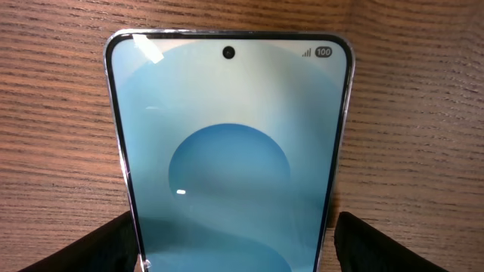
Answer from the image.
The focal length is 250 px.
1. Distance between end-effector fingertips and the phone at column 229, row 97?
50 mm.
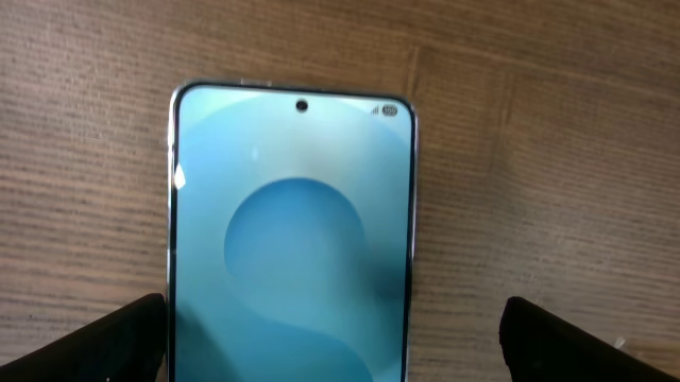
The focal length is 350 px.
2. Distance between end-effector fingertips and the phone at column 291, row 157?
46 mm.
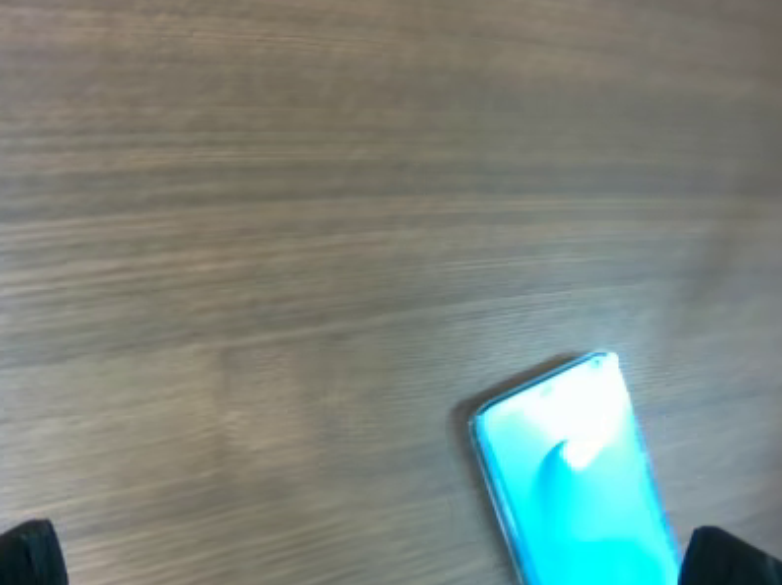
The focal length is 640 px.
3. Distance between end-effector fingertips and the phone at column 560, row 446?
166 mm.
